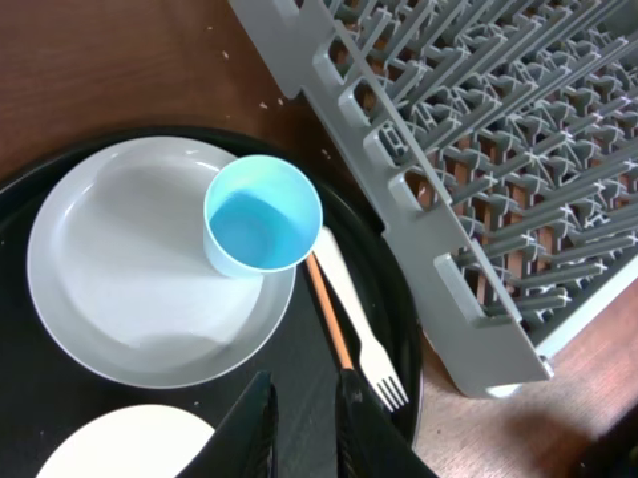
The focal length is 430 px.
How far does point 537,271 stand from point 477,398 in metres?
0.15

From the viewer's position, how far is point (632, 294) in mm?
487

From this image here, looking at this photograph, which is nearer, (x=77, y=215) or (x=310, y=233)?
(x=310, y=233)

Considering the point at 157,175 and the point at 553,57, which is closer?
the point at 157,175

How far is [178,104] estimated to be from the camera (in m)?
0.37

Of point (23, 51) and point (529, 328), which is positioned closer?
point (23, 51)

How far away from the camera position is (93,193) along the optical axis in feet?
1.04

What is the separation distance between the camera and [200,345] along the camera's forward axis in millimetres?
318

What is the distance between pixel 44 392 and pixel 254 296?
0.15m

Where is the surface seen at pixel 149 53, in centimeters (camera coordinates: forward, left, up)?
(37.6, 15.0, 16.4)

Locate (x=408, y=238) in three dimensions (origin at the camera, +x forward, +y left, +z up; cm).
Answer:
(35.1, -7.2, 0.1)

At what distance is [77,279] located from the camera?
0.991ft

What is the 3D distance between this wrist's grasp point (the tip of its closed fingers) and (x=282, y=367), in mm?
251

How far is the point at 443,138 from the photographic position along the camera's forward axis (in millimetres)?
425

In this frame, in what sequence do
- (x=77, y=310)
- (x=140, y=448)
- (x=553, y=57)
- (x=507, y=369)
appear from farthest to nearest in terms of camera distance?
(x=553, y=57)
(x=507, y=369)
(x=77, y=310)
(x=140, y=448)

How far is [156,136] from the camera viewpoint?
33.6cm

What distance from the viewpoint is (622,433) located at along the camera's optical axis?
43.1cm

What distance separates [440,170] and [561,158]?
6.36 inches

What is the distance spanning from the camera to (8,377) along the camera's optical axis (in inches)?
10.87

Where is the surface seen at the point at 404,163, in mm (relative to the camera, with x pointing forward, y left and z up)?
(325, -64, 56)

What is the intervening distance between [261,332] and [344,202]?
0.431 ft

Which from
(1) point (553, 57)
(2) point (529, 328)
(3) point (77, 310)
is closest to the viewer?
(3) point (77, 310)

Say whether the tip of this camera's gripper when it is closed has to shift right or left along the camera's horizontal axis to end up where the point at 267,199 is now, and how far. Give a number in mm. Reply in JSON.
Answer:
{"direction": "left", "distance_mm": 36}

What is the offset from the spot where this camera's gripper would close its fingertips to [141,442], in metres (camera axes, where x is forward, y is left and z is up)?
(0.167, 0.107, -0.092)

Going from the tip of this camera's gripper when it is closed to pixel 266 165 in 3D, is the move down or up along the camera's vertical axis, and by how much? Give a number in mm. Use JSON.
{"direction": "up", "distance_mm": 83}

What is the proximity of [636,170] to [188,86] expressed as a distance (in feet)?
1.67

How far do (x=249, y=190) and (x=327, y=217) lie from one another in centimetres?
8.8
